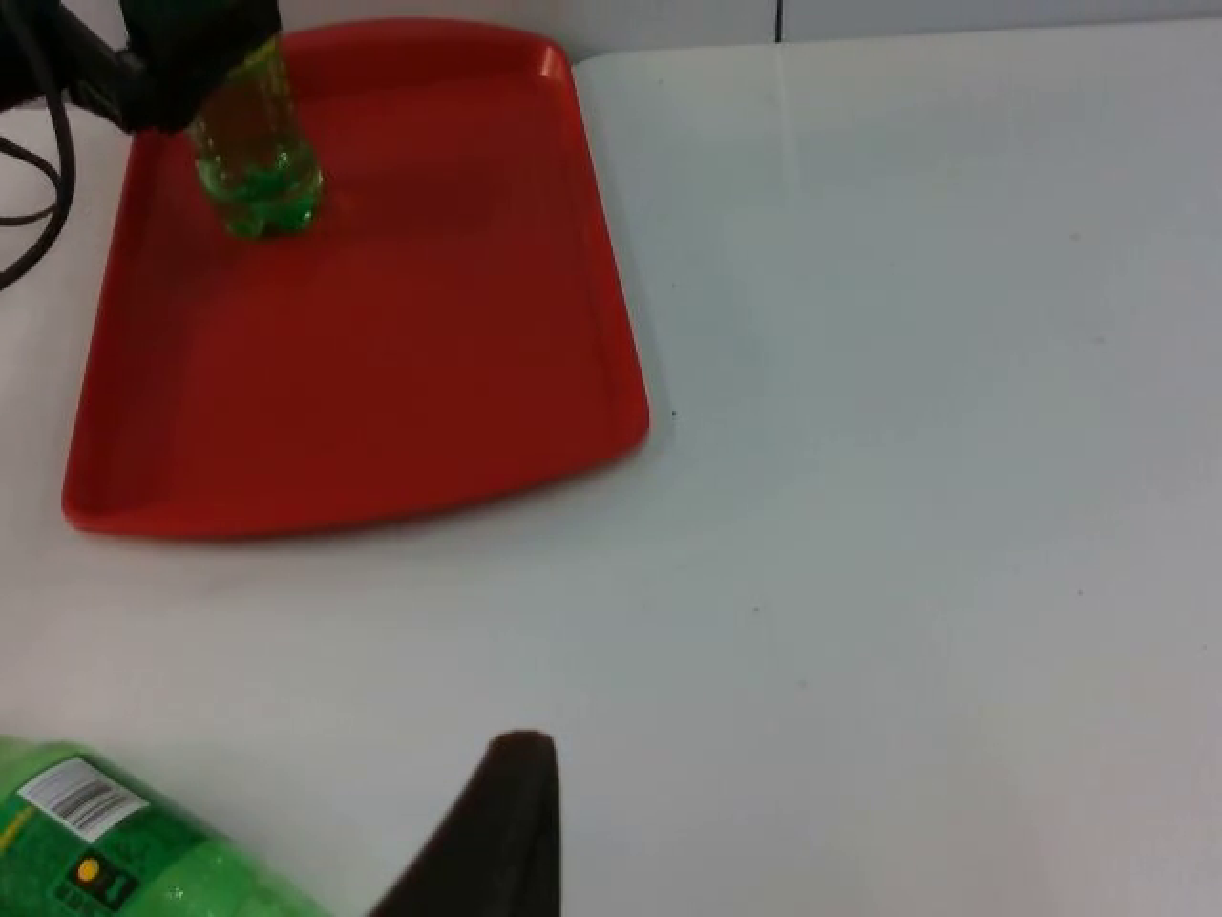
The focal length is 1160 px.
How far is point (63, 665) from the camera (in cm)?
46.4
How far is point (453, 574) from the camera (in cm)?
47.8
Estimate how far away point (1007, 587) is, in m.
0.456
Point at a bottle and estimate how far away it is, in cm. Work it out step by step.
Pixel: (260, 176)
Opposite edges: (196, 163), (300, 130)
Apparent span = sqrt((300 - 196)^2 + (163 - 130)^2) = 109 px
True span: about 5.5 cm
Distance = focal length * true span / apparent span = 1160 * 5.5 / 109 = 58.5 cm
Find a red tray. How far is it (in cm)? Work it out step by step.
Pixel: (422, 354)
Opposite edges: (98, 317), (606, 232)
Apparent span = sqrt((606 - 98)^2 + (317 - 232)^2) = 515 px
True span: about 25.5 cm
Distance = focal length * true span / apparent span = 1160 * 25.5 / 515 = 57.4 cm
